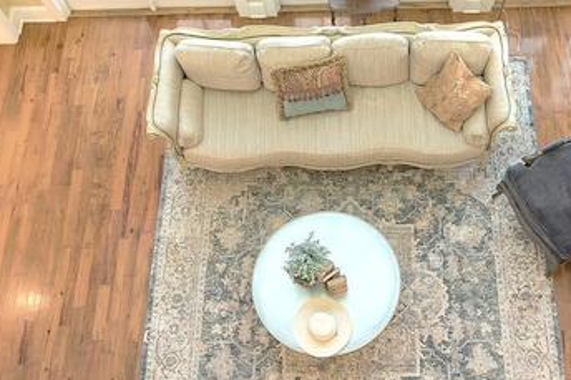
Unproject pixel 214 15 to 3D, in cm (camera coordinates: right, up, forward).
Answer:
(-56, 143, 517)

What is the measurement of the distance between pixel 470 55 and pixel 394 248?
1317mm

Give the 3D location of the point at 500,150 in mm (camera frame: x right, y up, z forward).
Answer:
(1538, 285, 4232)

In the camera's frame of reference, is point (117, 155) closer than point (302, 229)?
No

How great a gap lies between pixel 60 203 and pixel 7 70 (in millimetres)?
1334

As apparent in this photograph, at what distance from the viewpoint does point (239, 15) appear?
5.12m

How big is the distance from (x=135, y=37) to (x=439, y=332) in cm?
337

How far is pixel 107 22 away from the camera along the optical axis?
17.3 feet

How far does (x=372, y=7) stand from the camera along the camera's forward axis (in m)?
4.16

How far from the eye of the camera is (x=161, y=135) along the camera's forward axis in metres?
3.87

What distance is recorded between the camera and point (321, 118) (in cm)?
399

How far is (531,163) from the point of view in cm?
365

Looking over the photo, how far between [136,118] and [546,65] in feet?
10.4

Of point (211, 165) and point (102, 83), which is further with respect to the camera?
point (102, 83)

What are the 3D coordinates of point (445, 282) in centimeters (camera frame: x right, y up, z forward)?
(104, -60, 384)

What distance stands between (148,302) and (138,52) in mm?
2114

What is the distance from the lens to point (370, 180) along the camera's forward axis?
13.8ft

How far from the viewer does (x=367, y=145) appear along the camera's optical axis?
154 inches

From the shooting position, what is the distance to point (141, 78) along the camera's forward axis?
4954 millimetres

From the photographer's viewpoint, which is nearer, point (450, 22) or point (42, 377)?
point (42, 377)

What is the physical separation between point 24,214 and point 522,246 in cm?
345
